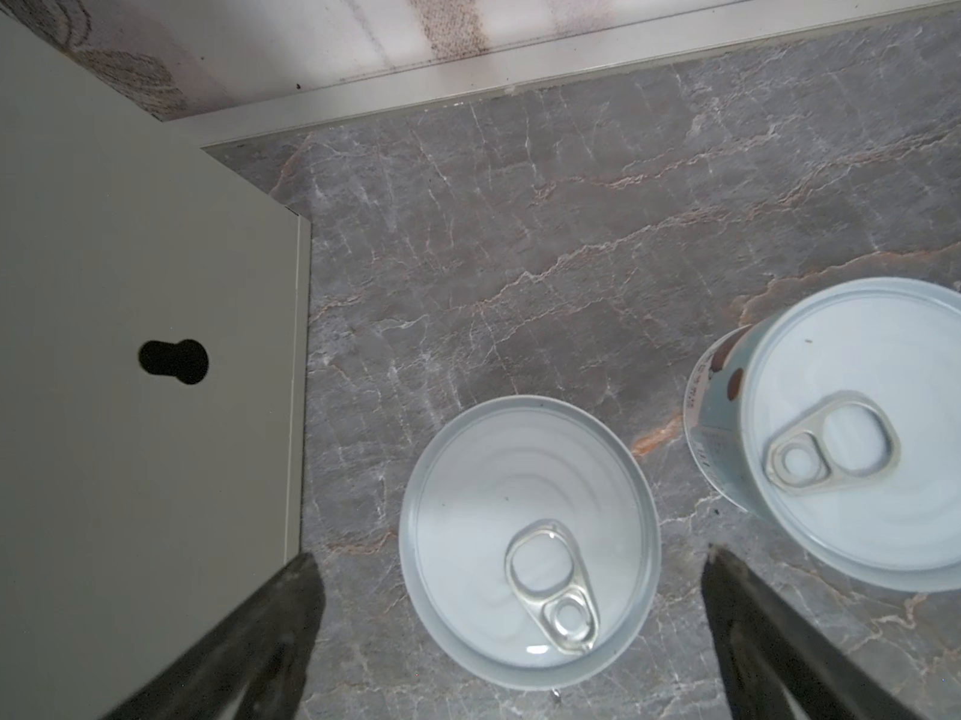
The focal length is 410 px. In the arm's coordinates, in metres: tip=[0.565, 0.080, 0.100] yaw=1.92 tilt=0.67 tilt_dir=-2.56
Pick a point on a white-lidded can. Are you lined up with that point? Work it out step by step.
White-lidded can: at (874, 418)
Going straight down, the gripper lands at: (522, 547)
Gap right in the image ≈ 0.096 m
Gap up in the image ≈ 0.034 m
Image right, in the arm's axes = (cos(yaw), sin(yaw)) = (cos(1.92), sin(1.92)) = (-0.342, 0.940)
Image up, in the arm's axes = (-sin(yaw), cos(yaw)) = (-0.940, -0.342)
Move = gap right × image right + gap up × image up = 0.096 × (-0.342, 0.940) + 0.034 × (-0.940, -0.342) = (-0.065, 0.079) m
Target = tip + move = (0.565, 0.080) + (-0.065, 0.079) = (0.500, 0.159) m
Length of the move = √((-0.065)² + 0.079²) = 0.102 m
Lined up (within 0.02 m)? 0.102 ≥ 0.02, so no
